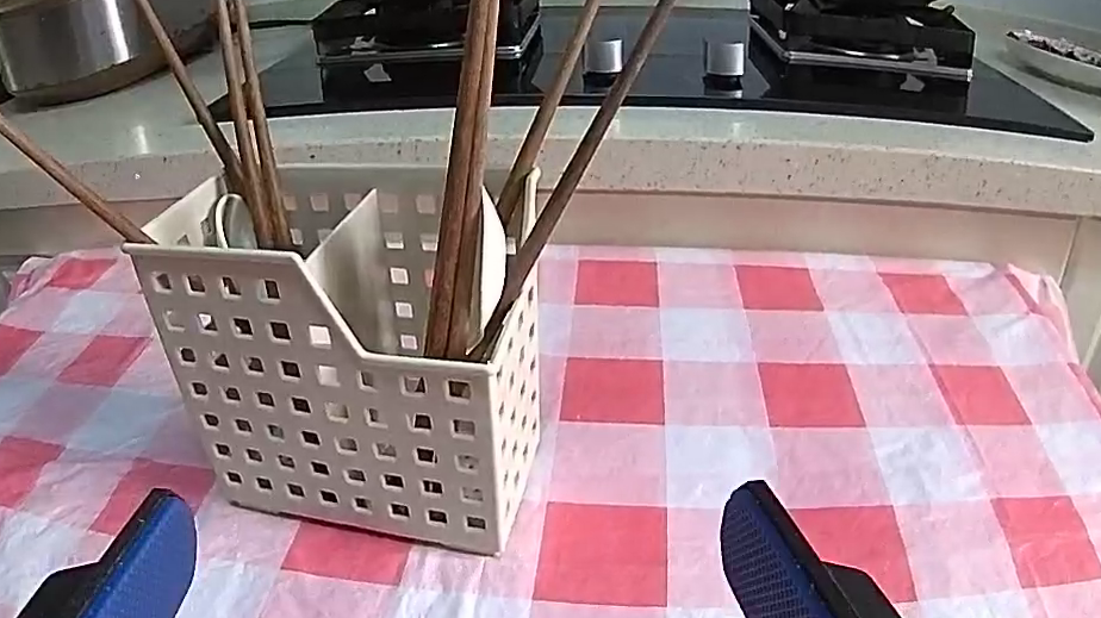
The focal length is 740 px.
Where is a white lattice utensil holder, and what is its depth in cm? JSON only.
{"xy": [321, 407], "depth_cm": 28.4}
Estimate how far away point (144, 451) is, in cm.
38.5
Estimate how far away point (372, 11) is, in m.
0.700
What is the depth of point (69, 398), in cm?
43.3
